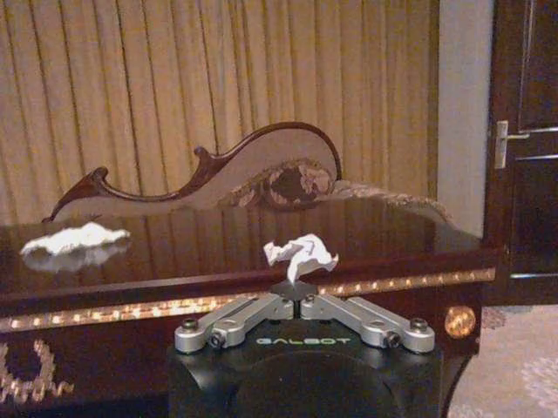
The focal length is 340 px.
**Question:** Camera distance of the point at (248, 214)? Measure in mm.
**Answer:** Roughly 726 mm.

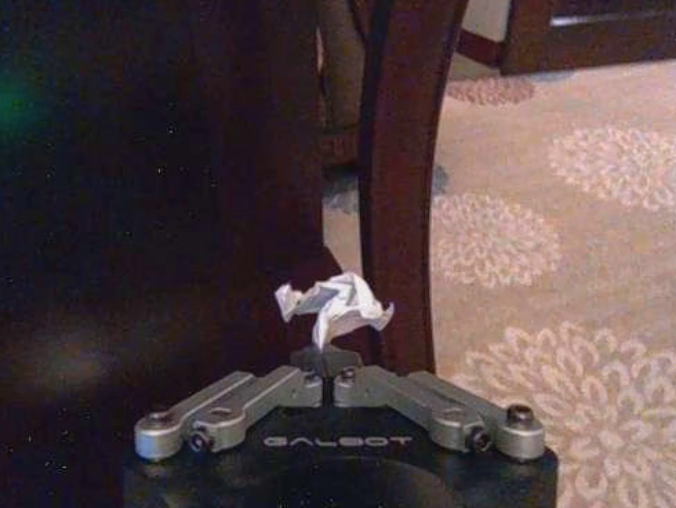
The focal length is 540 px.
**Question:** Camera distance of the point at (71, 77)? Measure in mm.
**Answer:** Roughly 634 mm.

